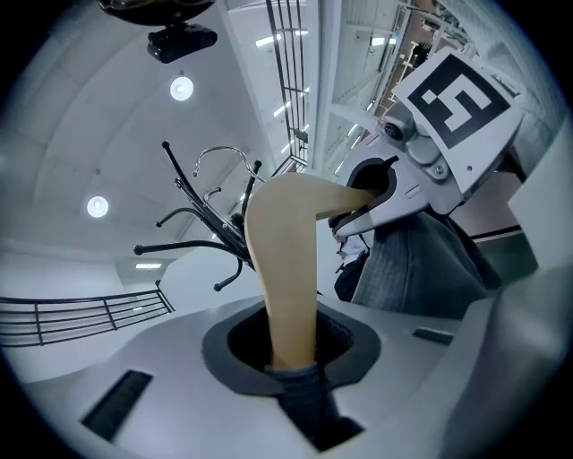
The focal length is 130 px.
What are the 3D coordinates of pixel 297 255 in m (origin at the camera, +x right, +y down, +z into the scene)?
(0.007, 0.018, 0.088)

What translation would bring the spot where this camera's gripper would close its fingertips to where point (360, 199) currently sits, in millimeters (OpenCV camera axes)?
(62, -82, 7)

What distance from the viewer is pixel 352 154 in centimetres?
13.2

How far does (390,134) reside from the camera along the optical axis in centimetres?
8.6

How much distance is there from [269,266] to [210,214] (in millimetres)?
323

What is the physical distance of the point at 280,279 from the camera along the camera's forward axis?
0.264 feet

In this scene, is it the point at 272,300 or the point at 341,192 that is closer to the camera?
the point at 272,300

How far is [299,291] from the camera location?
0.08 meters

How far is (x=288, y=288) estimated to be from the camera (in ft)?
0.26

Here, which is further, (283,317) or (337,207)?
(337,207)

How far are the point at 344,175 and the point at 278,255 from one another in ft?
0.41

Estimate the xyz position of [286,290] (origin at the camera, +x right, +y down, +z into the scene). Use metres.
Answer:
(0.000, 0.038, 0.079)

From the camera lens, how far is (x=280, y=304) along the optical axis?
0.08 m

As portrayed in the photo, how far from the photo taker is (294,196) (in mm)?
101

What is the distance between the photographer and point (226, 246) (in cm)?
29.9

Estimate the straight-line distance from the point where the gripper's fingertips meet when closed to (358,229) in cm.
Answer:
9.1

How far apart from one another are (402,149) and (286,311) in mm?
161

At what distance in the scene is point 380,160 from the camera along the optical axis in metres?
0.11

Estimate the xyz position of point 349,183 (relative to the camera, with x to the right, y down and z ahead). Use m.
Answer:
(0.071, -0.052, 0.141)

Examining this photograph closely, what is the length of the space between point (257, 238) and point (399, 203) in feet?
0.41

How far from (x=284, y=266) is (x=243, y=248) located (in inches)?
9.26

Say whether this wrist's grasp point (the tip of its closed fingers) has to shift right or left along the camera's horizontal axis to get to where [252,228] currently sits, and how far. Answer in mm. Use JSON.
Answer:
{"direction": "left", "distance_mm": 30}

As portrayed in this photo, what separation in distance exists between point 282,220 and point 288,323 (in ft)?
0.22

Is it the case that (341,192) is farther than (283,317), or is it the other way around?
(341,192)
